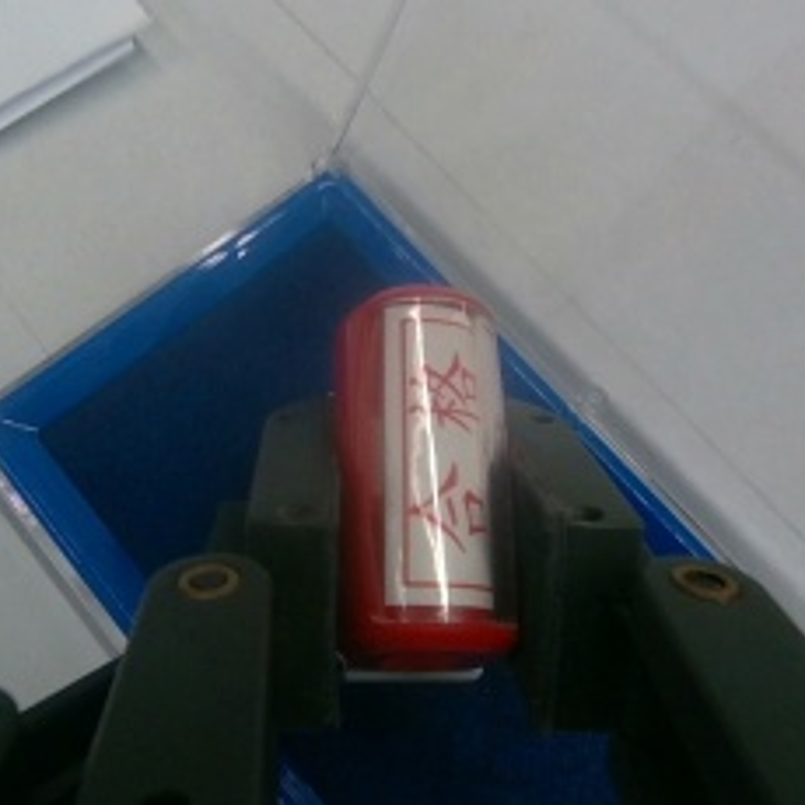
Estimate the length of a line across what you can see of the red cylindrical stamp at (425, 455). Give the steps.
True span ≈ 4.6 cm
Edge pixels: (422, 288), (429, 669)
Apparent span = sqrt((429 - 422)^2 + (669 - 288)^2) = 381 px
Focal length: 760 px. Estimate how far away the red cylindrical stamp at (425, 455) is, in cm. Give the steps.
Depth = focal length * true span / apparent span = 760 * 4.6 / 381 = 9.2 cm
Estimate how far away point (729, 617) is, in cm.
6.5
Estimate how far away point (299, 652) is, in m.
0.077
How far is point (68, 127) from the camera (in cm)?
16.5
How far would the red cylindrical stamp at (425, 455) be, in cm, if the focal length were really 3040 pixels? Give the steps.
Depth = focal length * true span / apparent span = 3040 * 4.6 / 381 = 36.7 cm
